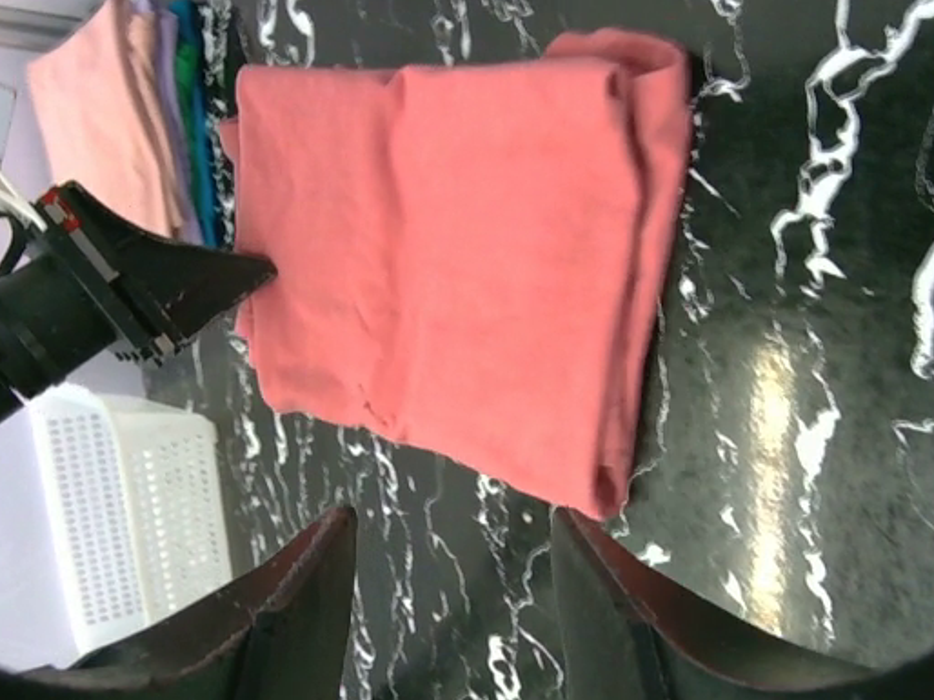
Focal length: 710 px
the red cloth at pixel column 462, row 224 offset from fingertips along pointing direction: 23.2 centimeters
